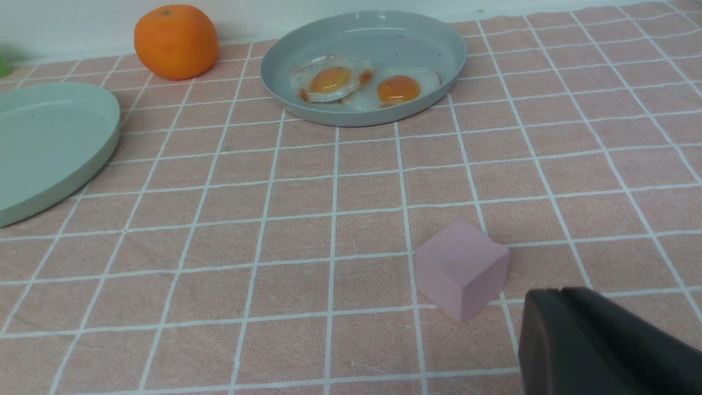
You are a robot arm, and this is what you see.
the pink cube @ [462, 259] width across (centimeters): 4.9
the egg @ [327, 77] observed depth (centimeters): 44.8
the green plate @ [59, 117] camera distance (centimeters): 46.4
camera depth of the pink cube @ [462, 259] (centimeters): 25.0
